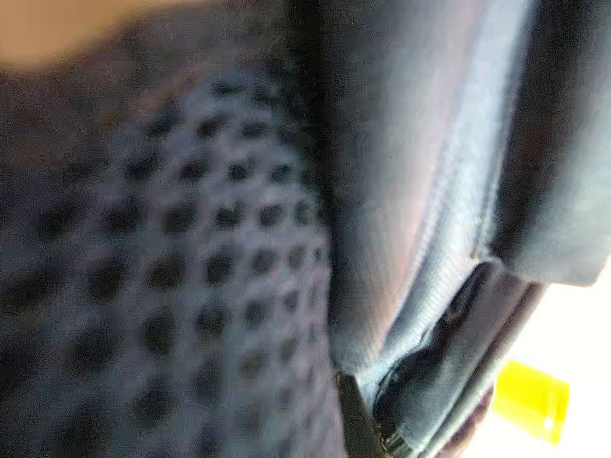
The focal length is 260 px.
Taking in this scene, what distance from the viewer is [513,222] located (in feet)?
0.212

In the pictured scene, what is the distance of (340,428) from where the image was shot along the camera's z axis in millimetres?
67

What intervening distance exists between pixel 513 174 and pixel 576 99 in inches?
0.62

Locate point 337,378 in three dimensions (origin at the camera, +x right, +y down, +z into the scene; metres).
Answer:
(0.010, 0.043, 0.080)

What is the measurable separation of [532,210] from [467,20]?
41 millimetres

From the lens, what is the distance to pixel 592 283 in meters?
0.067

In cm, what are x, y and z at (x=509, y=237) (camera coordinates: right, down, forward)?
(5.1, 0.2, 6.6)

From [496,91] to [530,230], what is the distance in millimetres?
32

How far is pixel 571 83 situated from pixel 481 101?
0.015 meters

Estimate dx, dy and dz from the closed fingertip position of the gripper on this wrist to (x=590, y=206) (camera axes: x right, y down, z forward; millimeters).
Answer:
(63, -54, -40)

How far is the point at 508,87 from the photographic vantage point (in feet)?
0.173

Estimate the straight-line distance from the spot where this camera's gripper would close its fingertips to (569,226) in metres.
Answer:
0.088

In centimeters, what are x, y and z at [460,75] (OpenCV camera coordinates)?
(2.8, -2.6, 4.8)

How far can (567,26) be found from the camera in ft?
0.153

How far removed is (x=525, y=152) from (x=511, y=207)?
0.48 inches

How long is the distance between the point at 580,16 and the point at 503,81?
0.041 feet

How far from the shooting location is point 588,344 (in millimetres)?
614

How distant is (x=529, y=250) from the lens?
0.213 ft

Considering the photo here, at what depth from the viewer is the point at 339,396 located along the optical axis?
77mm

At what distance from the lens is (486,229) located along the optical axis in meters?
0.069
